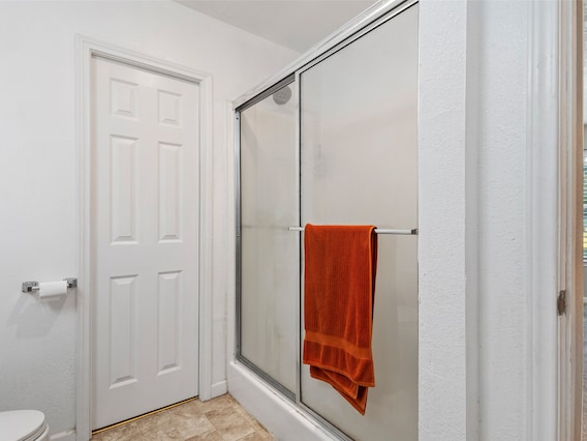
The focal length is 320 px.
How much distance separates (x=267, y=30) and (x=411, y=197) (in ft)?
5.66

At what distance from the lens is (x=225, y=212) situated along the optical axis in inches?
81.4

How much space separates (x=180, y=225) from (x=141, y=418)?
109 cm

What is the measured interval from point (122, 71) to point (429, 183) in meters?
1.76

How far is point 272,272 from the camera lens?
5.90 feet

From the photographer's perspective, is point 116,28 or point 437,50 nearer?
point 437,50

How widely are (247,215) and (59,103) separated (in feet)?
3.58

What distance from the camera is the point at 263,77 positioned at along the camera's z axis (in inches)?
89.6

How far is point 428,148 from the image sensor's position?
30.4 inches

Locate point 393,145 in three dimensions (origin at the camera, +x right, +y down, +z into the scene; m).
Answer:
(0.36, -0.27, 1.14)

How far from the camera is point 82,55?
159cm

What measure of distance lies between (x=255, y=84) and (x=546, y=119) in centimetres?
194

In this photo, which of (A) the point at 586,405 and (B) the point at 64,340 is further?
(A) the point at 586,405

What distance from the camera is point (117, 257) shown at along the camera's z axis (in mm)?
1748

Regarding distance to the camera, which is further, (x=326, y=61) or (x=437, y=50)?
(x=326, y=61)

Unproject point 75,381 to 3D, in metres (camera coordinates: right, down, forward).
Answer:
(-1.07, 0.79, 1.59)

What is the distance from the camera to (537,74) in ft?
2.04

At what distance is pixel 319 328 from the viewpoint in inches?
51.2

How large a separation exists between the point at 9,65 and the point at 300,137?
134cm

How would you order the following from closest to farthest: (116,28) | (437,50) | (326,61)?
(437,50), (326,61), (116,28)

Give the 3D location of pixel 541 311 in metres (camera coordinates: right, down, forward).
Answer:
(0.49, 0.18, 0.62)

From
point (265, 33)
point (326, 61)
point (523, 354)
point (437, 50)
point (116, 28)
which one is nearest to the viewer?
point (523, 354)

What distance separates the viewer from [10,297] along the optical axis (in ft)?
4.76
